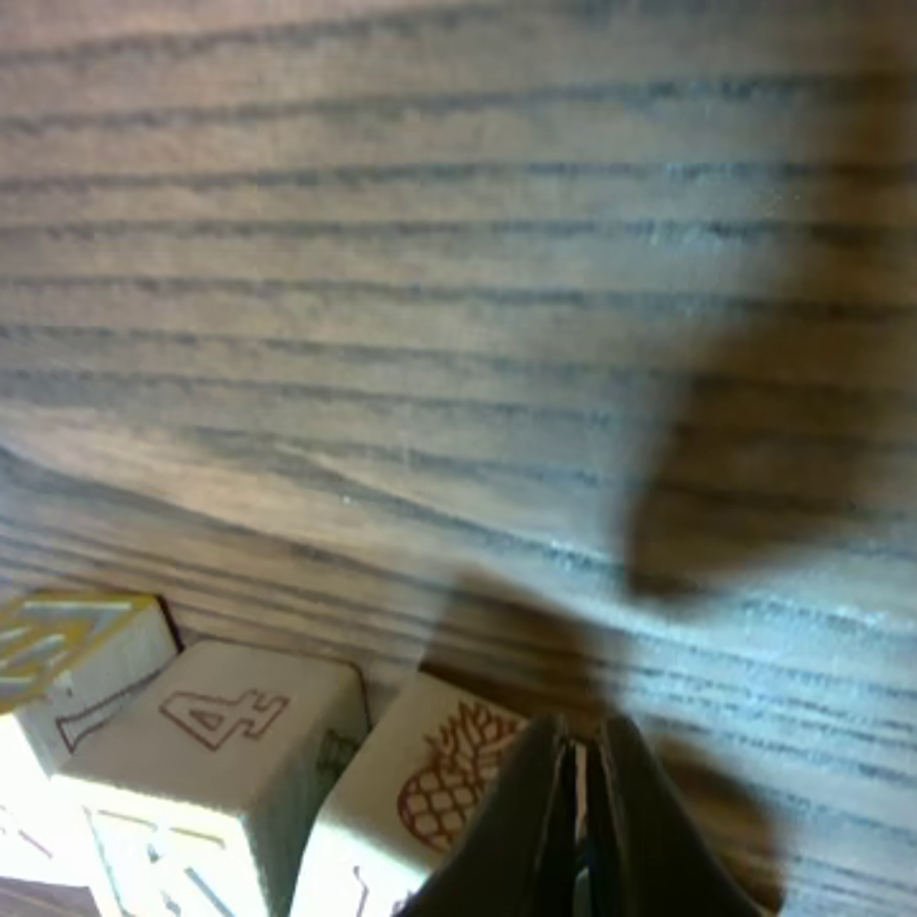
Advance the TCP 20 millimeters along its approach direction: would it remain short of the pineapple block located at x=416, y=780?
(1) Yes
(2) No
2
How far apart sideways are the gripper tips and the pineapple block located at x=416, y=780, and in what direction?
Left by 0.020 meters.
